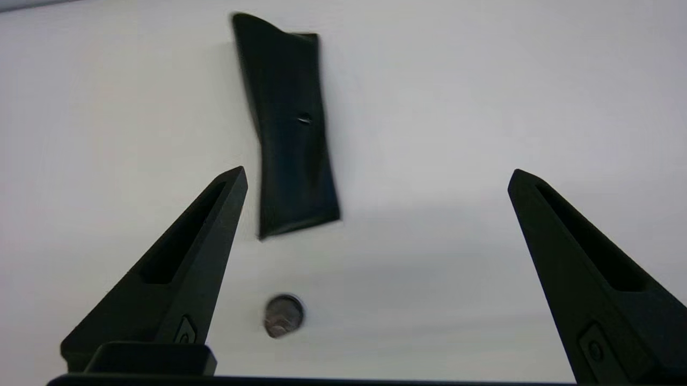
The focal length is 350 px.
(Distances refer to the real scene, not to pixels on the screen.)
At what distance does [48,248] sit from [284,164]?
0.239 metres

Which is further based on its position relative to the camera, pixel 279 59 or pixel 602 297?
pixel 279 59

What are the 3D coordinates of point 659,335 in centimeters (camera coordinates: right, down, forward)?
(6.2, 2.8, 6.8)

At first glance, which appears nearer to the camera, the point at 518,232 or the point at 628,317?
the point at 628,317

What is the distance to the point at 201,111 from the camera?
31.4cm

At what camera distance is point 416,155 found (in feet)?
0.991

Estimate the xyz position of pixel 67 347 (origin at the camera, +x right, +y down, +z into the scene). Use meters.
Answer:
(-0.052, 0.029, 0.064)

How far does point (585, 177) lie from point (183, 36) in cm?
38.0

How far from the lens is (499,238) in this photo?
0.295 m

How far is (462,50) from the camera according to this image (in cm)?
30.6

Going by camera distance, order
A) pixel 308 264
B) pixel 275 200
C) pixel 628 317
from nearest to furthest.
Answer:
pixel 628 317
pixel 275 200
pixel 308 264

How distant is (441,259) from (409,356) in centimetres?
8.6

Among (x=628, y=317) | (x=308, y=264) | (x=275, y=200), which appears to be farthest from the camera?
(x=308, y=264)

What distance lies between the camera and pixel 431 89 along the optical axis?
30.5 centimetres

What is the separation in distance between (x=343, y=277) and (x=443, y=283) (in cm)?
8.6

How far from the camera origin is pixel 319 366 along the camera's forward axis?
29.5 centimetres

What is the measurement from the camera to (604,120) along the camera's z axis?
0.296m

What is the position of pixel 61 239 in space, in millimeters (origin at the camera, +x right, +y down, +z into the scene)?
(-258, 41, 313)

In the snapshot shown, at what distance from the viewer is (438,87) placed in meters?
0.305

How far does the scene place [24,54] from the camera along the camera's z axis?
12.78 inches

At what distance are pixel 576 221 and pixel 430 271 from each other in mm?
206

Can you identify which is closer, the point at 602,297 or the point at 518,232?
the point at 602,297

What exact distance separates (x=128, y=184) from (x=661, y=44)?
0.485 m
